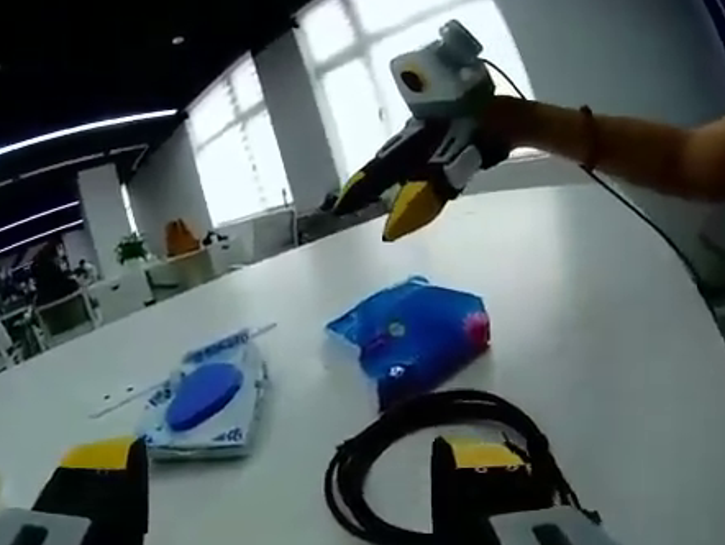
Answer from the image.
Input: Is it the case that the point at (446, 156) is closer to the camera than the point at (102, 163)?
Output: yes
Input: what depth is the point at (305, 104) at
Answer in feet. A rough figure will do.
Output: 9
Input: Give me the range from the camera to the point at (291, 401). Answer in feet. A rough figure will do.
Output: 1
Input: What is the distance between the camera and the point at (297, 13)? Answer in feet. A rough figure will do.
Output: 9
